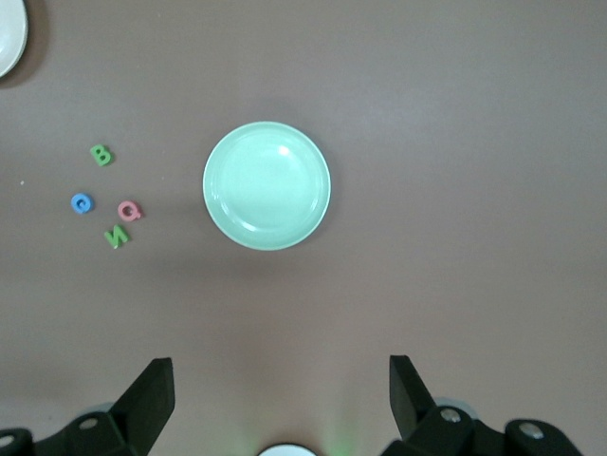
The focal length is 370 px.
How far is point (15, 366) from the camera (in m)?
0.676
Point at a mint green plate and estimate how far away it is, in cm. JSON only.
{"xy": [266, 180], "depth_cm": 58.8}
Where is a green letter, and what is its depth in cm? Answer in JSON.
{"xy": [117, 237], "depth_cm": 61.3}
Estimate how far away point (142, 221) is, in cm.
61.2
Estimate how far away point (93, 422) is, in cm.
10.3
